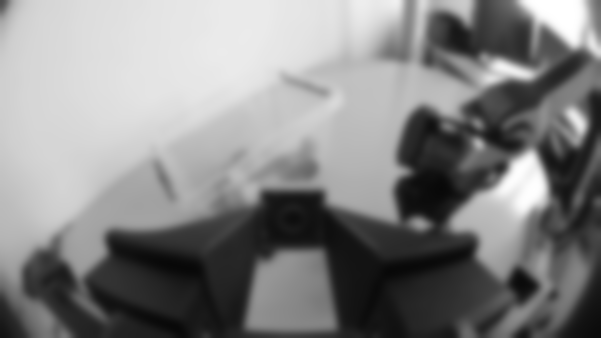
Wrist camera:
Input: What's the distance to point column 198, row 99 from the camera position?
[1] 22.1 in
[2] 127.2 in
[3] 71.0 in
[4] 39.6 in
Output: [1]
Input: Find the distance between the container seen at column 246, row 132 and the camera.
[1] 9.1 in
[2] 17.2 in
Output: [2]
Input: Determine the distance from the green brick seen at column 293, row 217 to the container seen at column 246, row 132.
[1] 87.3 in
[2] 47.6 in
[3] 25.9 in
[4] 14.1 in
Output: [4]
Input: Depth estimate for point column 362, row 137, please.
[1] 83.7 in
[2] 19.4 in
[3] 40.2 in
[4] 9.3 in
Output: [2]
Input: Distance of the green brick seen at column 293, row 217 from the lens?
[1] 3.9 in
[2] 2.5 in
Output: [1]
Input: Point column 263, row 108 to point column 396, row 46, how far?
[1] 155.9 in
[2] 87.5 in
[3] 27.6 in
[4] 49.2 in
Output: [4]
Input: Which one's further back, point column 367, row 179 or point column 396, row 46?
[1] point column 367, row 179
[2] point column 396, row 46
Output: [2]
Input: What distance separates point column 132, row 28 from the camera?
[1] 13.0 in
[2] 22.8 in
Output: [1]
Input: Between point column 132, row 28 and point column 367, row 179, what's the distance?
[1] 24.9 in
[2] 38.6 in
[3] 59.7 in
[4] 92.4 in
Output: [1]
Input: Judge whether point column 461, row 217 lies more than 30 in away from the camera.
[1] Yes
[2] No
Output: [2]
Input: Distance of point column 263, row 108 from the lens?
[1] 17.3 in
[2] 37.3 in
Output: [1]
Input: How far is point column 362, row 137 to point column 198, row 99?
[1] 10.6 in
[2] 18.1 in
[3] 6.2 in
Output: [2]
